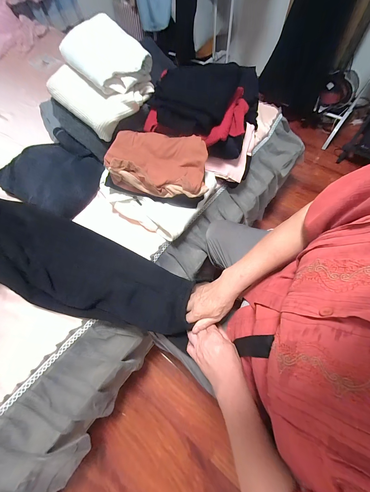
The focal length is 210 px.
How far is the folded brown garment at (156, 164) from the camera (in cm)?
62.5
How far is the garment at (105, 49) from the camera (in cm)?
66.8
